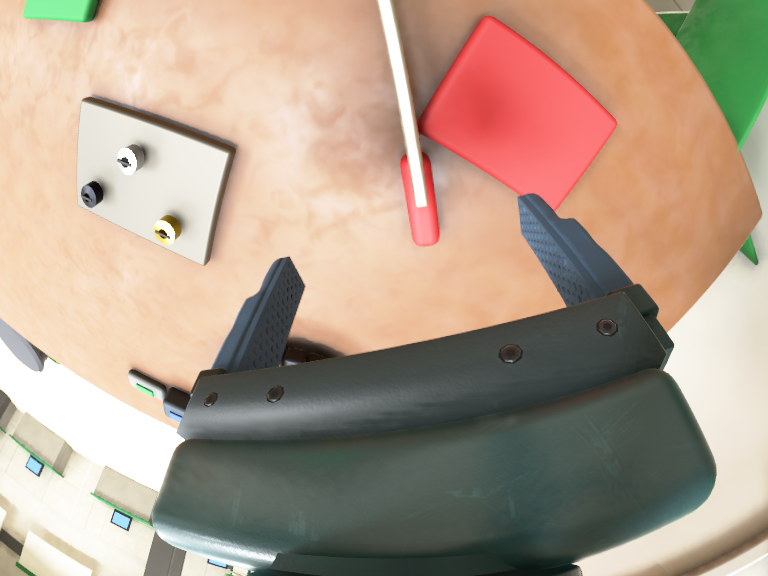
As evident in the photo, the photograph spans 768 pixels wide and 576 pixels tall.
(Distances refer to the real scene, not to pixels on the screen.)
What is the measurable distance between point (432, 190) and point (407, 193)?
0.059 feet

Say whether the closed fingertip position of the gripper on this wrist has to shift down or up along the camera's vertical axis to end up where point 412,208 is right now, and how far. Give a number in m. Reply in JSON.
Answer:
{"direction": "up", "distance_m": 0.037}

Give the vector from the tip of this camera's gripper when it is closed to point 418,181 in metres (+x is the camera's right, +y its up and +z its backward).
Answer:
(0.014, 0.051, -0.062)

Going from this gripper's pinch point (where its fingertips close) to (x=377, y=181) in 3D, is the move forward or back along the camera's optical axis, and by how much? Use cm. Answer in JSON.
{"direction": "forward", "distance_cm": 9.0}

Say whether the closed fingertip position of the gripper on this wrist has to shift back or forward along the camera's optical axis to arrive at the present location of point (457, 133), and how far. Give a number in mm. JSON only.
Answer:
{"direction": "forward", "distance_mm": 49}

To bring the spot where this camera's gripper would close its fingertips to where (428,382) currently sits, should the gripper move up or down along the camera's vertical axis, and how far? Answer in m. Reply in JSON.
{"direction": "down", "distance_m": 0.039}

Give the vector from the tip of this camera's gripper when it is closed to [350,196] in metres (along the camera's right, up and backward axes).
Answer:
(-0.036, 0.051, -0.098)

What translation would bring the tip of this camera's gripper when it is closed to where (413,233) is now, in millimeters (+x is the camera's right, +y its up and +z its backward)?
(13, 21, -96)

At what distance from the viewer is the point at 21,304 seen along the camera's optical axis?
0.352 metres

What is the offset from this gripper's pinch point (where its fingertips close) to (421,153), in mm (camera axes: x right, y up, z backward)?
(16, 68, -52)

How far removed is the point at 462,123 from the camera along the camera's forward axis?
0.195 meters

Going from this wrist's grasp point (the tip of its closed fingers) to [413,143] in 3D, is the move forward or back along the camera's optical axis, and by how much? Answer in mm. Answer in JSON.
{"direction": "forward", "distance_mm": 46}

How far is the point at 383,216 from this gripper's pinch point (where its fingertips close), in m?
0.114

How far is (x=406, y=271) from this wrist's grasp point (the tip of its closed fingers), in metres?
0.140

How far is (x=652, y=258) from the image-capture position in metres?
0.268

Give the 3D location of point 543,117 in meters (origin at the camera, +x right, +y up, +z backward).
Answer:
(0.111, 0.118, -0.187)

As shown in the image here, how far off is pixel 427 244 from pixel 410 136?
0.086 m

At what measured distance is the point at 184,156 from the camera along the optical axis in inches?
8.33

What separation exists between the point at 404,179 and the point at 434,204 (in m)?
0.029

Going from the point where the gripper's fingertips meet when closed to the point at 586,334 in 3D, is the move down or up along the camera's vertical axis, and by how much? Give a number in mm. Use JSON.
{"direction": "down", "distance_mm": 30}
